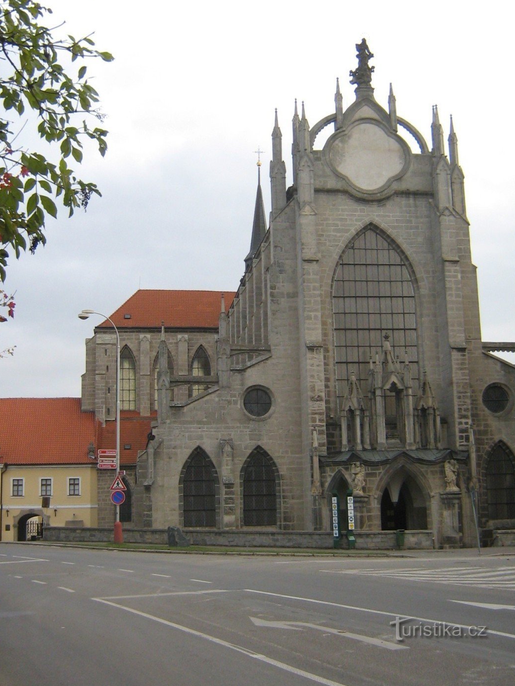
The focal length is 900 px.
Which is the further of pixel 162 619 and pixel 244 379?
pixel 244 379

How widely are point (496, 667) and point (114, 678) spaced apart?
145 inches

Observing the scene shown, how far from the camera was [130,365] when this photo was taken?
59.1 metres

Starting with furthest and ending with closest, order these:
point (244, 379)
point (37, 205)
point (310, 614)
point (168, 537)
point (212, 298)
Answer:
point (212, 298) → point (244, 379) → point (168, 537) → point (310, 614) → point (37, 205)

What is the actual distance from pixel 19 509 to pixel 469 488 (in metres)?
26.8

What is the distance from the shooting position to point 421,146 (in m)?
42.7

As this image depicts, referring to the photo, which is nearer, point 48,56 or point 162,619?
point 48,56

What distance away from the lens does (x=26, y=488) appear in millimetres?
51879

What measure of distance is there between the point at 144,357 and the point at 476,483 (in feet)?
90.8

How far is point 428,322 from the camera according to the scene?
40.7m

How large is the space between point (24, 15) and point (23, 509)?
1832 inches

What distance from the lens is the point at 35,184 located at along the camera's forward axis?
7.32 meters

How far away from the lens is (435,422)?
3786 cm

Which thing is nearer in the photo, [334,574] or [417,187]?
[334,574]

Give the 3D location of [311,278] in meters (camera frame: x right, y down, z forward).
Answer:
(2.35, -2.81, 38.99)

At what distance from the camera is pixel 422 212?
41.7 meters

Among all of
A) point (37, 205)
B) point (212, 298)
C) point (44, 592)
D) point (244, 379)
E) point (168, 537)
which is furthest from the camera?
point (212, 298)

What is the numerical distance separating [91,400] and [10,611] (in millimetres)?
43267

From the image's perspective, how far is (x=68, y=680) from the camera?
8.96 meters

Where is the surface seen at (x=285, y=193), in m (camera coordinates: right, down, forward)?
(1.30, -6.99, 41.92)

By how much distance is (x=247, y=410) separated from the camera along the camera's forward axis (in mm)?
39348

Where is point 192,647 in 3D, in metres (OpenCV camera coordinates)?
(-0.75, 3.48, 10.32)

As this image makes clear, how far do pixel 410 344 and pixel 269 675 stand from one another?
3314 cm
